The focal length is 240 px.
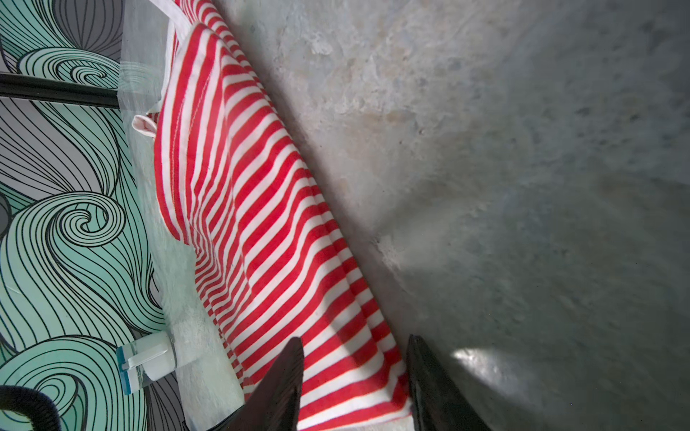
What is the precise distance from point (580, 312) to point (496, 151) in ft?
0.14

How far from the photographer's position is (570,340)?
0.06m

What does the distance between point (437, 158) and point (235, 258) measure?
14.8cm

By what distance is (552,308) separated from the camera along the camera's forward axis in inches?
2.54

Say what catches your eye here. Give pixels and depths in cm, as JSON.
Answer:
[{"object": "cloth", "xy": [261, 223], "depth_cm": 13.0}]

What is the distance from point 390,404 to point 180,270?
38.8cm

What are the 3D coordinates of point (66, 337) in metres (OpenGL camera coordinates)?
(-0.561, -0.229, -0.473)

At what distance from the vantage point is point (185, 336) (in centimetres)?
40.3

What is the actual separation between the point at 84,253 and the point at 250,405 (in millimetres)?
698

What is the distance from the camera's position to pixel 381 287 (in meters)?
0.10

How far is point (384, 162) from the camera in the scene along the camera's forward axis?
9.3 cm

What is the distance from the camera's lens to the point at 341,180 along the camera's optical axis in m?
0.11

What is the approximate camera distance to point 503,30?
2.49 inches

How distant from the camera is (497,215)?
0.07m

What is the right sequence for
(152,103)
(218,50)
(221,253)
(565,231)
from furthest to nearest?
(152,103), (221,253), (218,50), (565,231)

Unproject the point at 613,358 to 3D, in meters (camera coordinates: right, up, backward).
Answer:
(0.062, -0.033, -0.058)

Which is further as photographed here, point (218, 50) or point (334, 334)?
point (218, 50)
